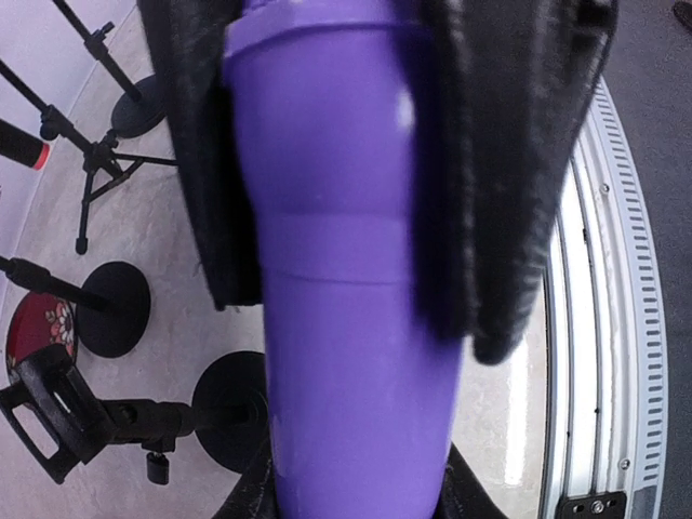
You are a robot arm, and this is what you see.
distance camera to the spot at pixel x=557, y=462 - 26 centimeters
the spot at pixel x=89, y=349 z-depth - 35 centimeters
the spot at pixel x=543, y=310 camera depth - 31 centimeters
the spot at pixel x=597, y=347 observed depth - 29 centimeters
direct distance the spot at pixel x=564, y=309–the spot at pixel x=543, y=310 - 2 centimeters
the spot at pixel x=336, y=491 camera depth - 5 centimeters
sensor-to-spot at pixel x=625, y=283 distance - 30 centimeters
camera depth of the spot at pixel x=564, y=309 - 31 centimeters
